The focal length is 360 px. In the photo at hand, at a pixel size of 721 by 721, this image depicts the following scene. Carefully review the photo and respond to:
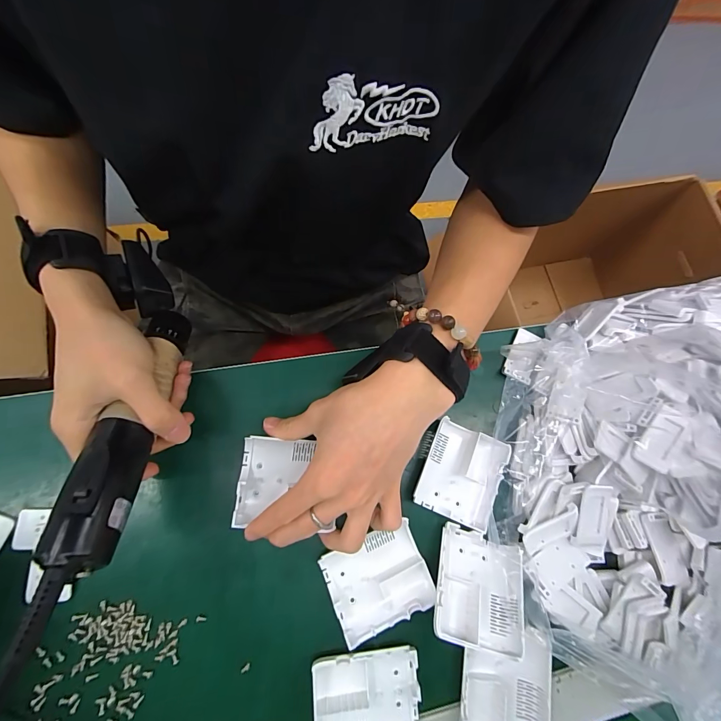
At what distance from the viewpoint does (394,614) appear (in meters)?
0.28

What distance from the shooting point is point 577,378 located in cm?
30.7

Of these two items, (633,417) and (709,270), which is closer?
(633,417)

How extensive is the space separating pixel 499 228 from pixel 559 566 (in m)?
0.28

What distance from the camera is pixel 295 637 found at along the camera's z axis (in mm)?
280

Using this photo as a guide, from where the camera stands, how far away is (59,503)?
0.675ft

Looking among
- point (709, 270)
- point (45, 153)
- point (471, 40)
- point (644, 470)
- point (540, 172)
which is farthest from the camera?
point (709, 270)

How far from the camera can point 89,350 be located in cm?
23.7

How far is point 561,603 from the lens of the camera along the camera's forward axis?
30.0 cm

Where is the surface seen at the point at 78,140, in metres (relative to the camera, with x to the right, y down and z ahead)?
(-0.227, -0.177, 0.291)

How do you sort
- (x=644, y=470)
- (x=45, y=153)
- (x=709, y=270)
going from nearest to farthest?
(x=45, y=153) < (x=644, y=470) < (x=709, y=270)

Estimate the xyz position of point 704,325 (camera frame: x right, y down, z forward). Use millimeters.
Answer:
(308, -31, 323)

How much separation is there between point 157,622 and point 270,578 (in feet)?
0.28

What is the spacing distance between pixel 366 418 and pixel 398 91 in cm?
18.9

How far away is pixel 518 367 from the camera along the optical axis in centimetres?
35.5

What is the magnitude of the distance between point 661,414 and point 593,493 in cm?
8.9

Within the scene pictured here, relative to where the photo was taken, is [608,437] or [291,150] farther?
[608,437]

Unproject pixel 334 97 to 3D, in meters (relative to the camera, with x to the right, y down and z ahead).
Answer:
(-0.014, -0.135, 0.185)

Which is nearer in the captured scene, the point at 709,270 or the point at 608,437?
the point at 608,437

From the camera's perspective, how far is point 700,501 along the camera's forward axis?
0.31m

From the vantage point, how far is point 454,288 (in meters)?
0.26

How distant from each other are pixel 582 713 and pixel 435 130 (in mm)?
477

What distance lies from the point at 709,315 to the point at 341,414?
347mm
